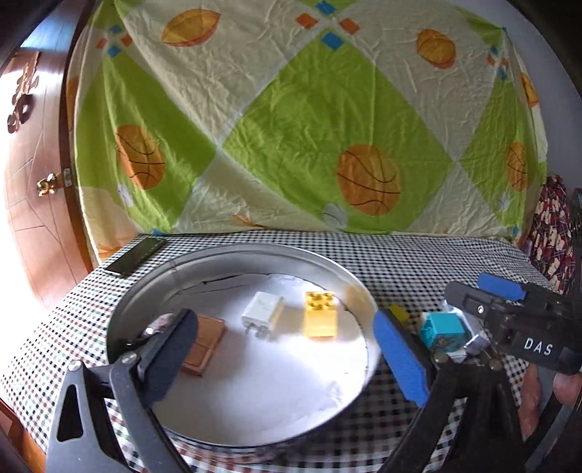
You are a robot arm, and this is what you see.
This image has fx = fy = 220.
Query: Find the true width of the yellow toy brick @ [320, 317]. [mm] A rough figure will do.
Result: 34
